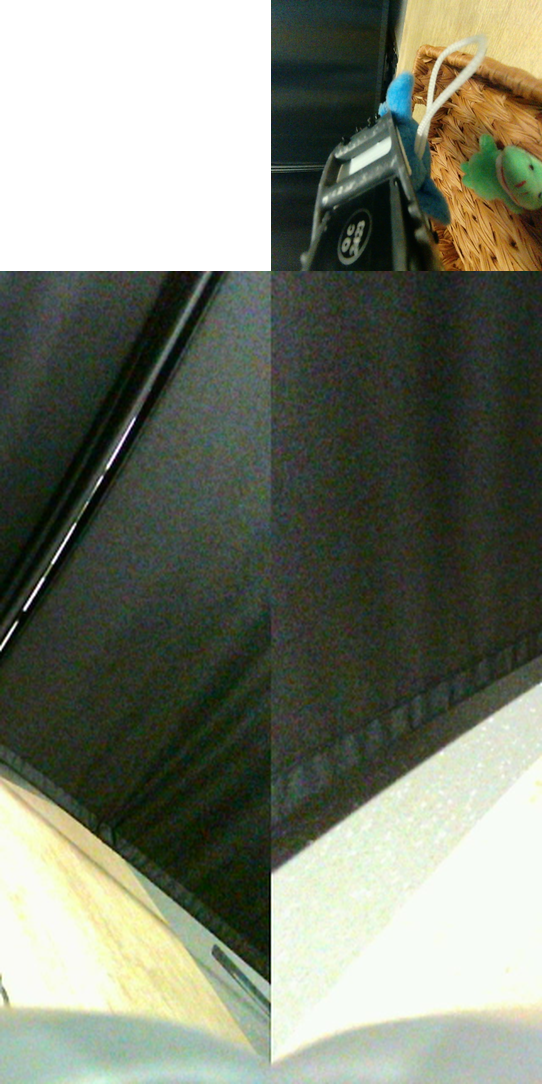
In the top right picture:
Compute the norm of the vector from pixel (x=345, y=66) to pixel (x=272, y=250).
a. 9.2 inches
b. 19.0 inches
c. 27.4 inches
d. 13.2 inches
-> c
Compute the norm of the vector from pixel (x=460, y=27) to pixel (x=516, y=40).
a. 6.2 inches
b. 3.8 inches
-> b
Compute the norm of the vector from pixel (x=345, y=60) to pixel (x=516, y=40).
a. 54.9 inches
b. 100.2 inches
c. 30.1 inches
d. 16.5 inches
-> d
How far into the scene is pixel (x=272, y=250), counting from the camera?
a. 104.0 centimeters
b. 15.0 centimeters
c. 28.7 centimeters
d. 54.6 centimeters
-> d
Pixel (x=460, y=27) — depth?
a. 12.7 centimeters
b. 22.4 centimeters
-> b
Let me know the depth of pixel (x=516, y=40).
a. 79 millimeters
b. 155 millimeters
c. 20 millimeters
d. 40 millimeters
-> b
